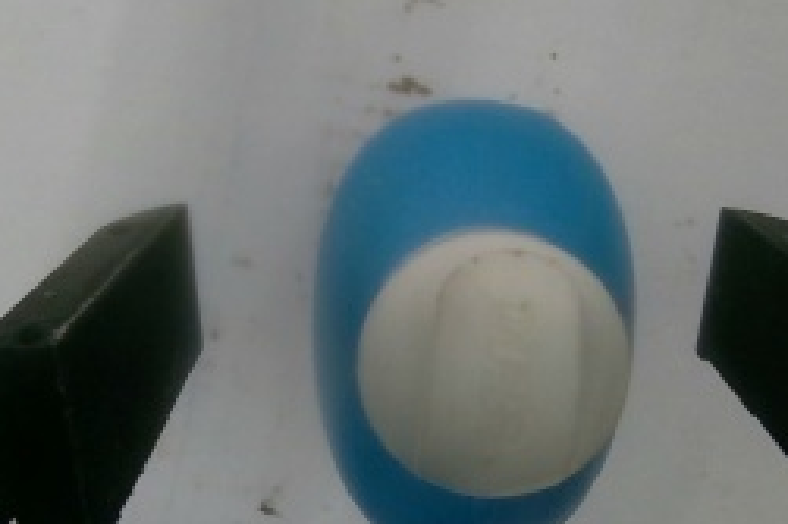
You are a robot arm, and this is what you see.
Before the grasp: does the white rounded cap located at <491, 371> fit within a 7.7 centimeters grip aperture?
yep

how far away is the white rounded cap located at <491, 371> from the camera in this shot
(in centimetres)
~7.3 centimeters

